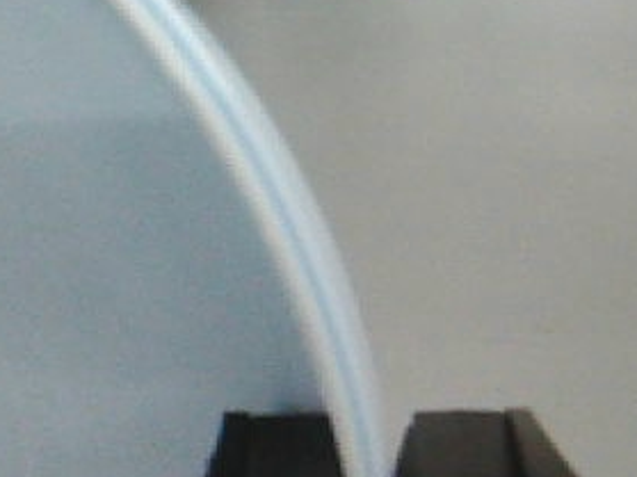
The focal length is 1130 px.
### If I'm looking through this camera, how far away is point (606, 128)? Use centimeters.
234.9cm

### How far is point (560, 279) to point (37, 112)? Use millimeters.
1812mm

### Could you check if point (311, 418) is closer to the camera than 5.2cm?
Nope

